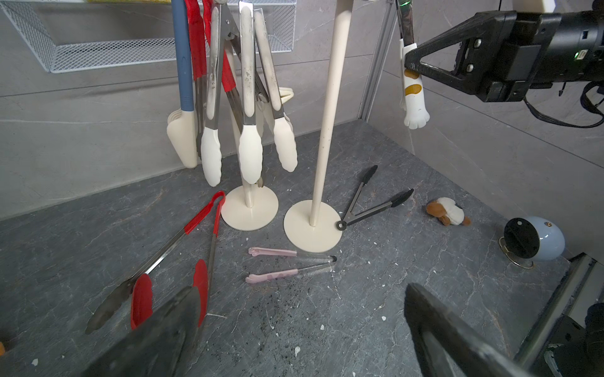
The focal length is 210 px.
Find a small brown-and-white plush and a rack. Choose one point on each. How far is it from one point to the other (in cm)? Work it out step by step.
Small brown-and-white plush: at (443, 208), depth ≈ 52.7 cm
Rack: at (89, 55), depth ≈ 36.4 cm
Gap across the image ≈ 77.0 cm
Depth gap = 52.7 - 36.4 = 16.3 cm
Straight-line distance = sqrt(gap across the image^2 + depth gap^2) = sqrt(77.0^2 + 16.3^2) = 78.7 cm
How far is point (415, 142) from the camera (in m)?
0.783
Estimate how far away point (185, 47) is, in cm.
27.0
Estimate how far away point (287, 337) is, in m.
0.348
